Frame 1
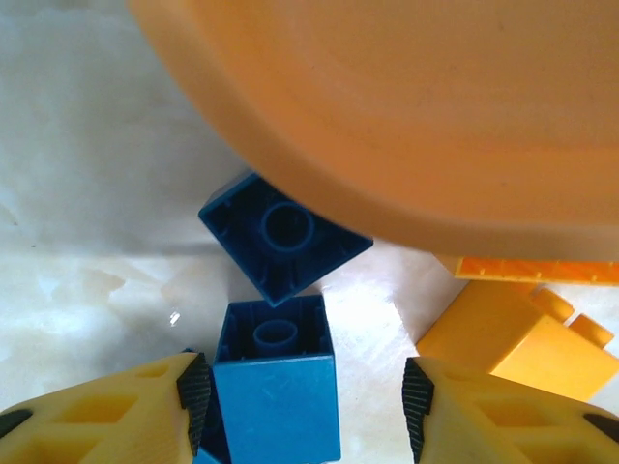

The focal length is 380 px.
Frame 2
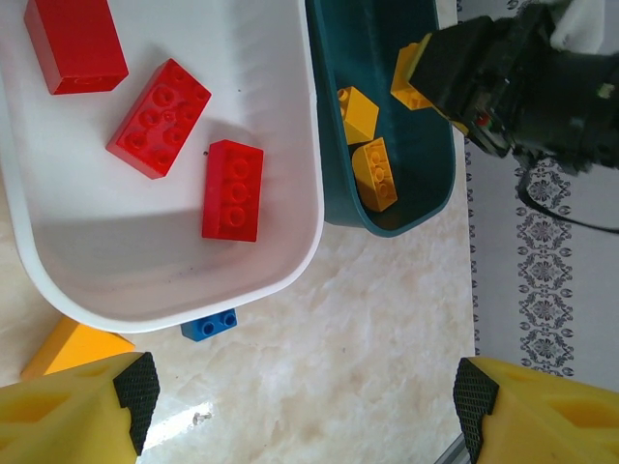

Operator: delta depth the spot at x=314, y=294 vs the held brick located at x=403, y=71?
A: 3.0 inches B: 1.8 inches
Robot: B
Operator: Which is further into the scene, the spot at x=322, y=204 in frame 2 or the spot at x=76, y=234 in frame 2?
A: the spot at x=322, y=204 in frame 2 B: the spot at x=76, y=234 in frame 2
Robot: A
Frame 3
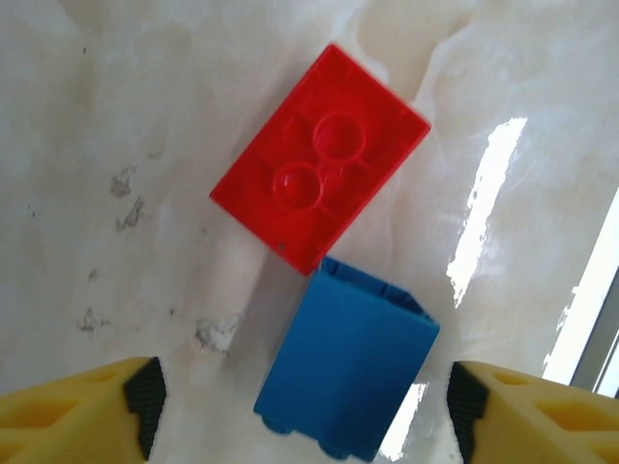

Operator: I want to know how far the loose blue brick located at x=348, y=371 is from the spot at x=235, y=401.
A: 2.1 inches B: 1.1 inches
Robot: A
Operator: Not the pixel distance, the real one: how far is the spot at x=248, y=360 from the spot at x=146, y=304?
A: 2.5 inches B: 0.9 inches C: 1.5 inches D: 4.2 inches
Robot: C
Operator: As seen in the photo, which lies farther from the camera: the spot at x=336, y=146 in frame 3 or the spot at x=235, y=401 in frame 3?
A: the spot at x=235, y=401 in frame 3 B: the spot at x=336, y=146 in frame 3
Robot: A
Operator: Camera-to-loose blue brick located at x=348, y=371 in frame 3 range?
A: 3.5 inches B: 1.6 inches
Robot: A
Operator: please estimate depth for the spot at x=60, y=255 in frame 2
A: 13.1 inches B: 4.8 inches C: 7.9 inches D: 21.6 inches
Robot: C
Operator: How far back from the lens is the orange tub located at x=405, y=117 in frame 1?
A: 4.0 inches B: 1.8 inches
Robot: A
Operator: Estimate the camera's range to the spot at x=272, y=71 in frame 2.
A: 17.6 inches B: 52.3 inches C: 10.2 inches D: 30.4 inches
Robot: C
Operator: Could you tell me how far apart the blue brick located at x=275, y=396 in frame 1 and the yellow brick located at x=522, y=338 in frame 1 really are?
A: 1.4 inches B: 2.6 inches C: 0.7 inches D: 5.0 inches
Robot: B
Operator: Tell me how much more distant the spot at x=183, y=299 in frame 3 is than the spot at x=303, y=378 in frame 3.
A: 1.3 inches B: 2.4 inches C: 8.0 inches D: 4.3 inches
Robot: A
